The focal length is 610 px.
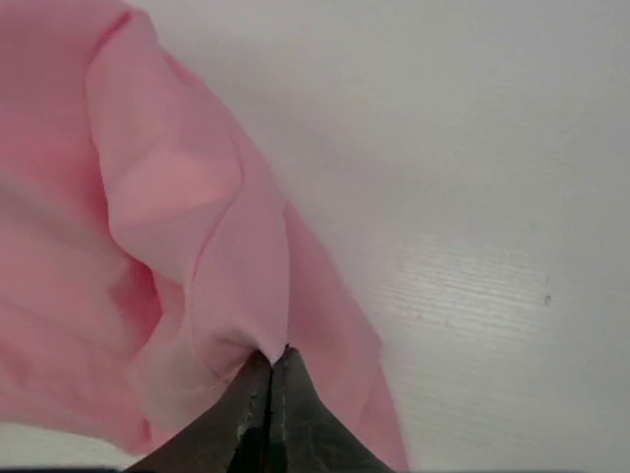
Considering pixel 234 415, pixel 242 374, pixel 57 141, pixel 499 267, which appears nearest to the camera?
pixel 234 415

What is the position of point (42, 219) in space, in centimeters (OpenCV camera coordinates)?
(-14.8, -0.9, 32.5)

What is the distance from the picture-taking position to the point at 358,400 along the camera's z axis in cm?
34.4

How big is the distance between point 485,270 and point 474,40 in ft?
0.474

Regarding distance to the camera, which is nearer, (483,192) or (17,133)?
(17,133)

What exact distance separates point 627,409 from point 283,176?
248 millimetres

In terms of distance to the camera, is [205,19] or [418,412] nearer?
[418,412]

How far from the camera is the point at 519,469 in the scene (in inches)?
13.67

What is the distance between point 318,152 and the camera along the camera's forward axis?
379 millimetres

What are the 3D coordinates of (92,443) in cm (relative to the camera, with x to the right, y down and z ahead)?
(-13.5, 12.5, 35.2)

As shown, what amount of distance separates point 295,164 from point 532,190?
14.6 centimetres

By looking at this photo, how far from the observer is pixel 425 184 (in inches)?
14.80

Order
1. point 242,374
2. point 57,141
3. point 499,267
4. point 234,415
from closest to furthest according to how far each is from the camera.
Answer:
point 234,415 → point 242,374 → point 57,141 → point 499,267

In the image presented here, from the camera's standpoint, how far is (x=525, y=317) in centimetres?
36.3

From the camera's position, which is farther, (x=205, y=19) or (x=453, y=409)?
(x=205, y=19)

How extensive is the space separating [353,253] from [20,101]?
0.667 feet

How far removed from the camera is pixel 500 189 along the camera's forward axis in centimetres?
37.6

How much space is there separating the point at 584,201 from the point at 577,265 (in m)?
0.040

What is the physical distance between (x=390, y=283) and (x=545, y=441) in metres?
0.130

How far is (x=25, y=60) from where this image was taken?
313mm

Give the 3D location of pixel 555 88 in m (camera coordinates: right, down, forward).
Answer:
(0.149, -0.091, 0.386)

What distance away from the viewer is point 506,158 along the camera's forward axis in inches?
14.91

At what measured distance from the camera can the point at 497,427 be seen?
0.351 meters
